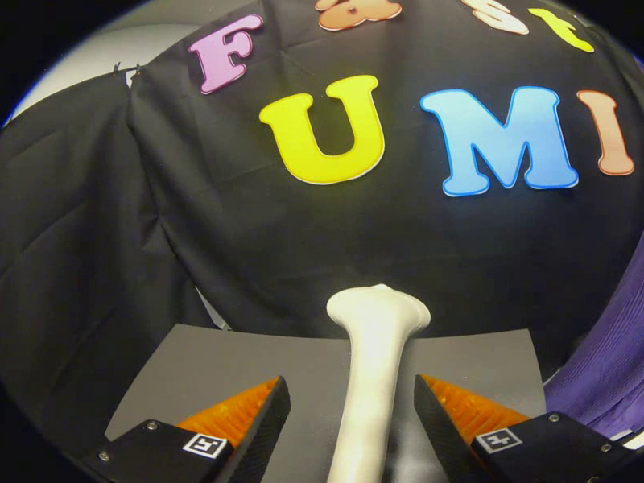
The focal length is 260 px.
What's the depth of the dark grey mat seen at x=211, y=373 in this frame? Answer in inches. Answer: ~11.8 inches
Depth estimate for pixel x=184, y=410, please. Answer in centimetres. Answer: ~24.4 centimetres
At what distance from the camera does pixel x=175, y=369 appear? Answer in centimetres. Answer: ~32.7 centimetres
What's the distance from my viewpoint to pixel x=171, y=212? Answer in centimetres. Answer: ~78.0 centimetres
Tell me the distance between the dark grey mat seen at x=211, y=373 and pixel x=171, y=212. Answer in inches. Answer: ~26.6 inches
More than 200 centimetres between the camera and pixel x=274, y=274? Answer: no
